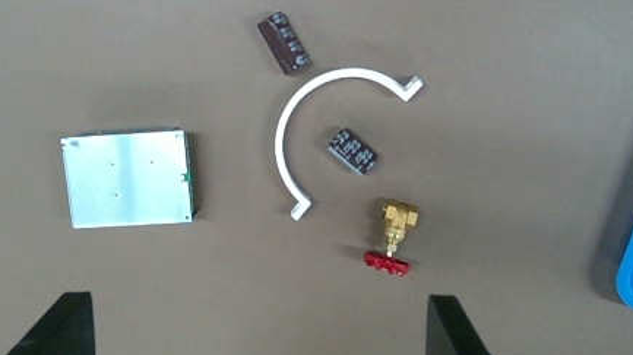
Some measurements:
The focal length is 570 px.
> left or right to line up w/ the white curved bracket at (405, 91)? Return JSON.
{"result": "right"}
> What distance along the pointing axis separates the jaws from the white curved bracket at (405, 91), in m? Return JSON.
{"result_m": 0.430}
